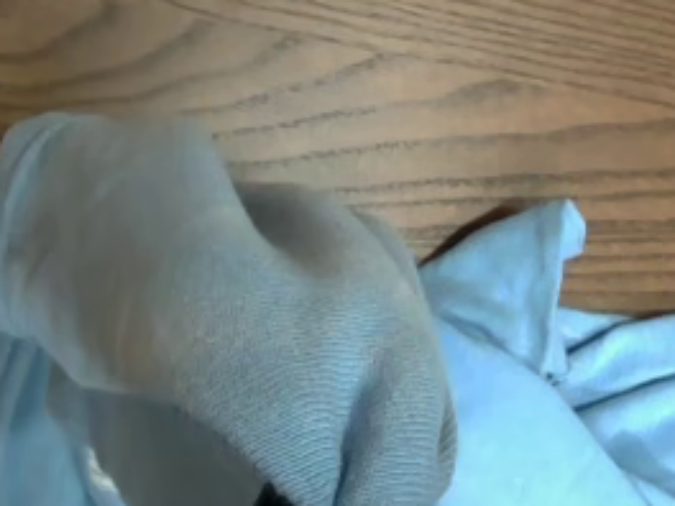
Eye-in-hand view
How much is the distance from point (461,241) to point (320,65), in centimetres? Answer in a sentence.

I'd say 8 cm.

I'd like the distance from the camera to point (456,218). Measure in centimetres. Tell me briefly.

31 cm from the camera.

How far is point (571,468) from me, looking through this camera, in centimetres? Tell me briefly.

29 cm from the camera.

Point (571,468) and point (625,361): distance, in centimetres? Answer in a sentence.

It comes to 5 cm.

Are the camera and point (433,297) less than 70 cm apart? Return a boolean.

true

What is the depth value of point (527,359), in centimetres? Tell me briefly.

Somewhere near 30 cm.

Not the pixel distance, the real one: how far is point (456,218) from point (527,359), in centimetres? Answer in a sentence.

I get 6 cm.

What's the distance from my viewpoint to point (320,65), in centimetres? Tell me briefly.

Close to 29 cm.

